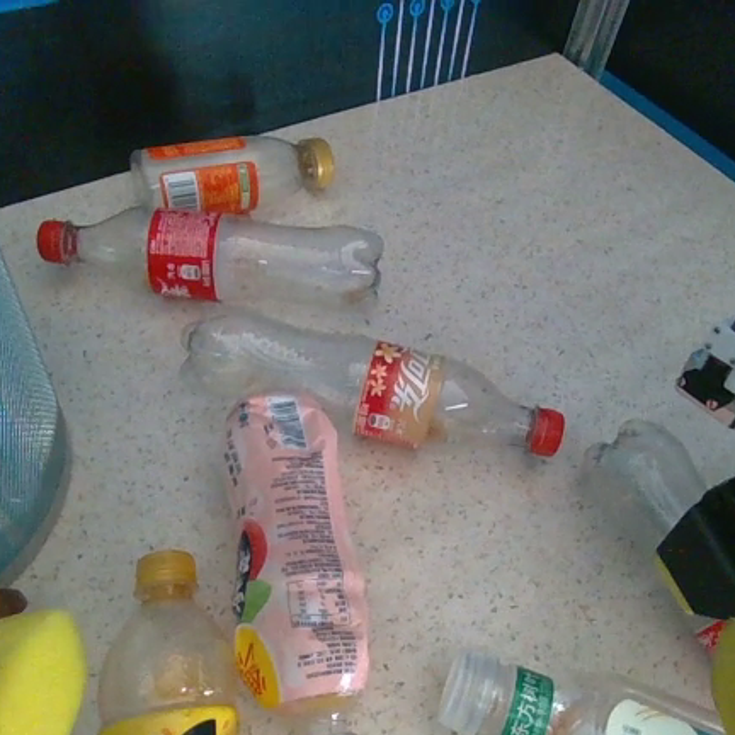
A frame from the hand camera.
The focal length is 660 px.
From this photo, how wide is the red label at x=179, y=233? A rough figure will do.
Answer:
About 4 cm
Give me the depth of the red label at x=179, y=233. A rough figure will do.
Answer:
About 45 cm
